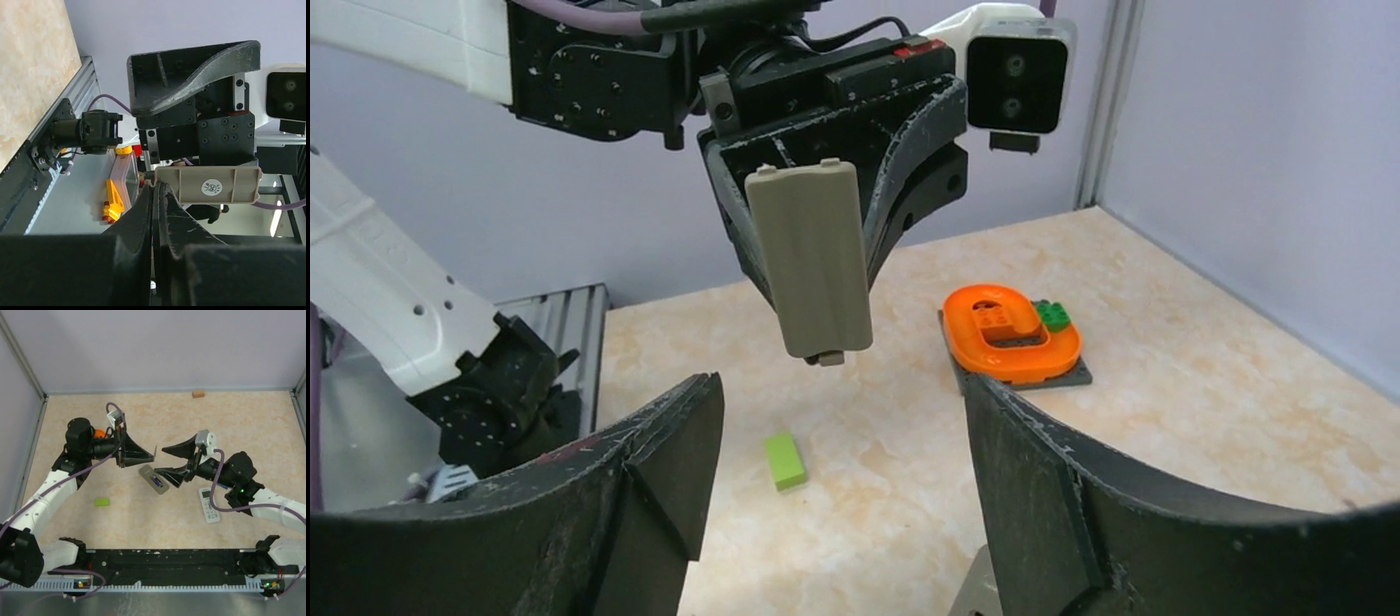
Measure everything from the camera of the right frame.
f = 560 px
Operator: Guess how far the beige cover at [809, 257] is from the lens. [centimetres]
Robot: Approx. 14.5 centimetres
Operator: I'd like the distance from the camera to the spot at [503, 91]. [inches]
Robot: Approx. 10.0 inches
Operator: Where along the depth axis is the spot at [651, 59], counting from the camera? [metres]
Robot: Approx. 0.239 metres
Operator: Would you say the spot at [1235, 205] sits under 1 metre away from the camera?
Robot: Yes
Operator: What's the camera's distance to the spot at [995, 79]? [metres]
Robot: Approx. 0.234 metres
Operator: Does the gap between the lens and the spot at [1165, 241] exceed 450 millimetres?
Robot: Yes
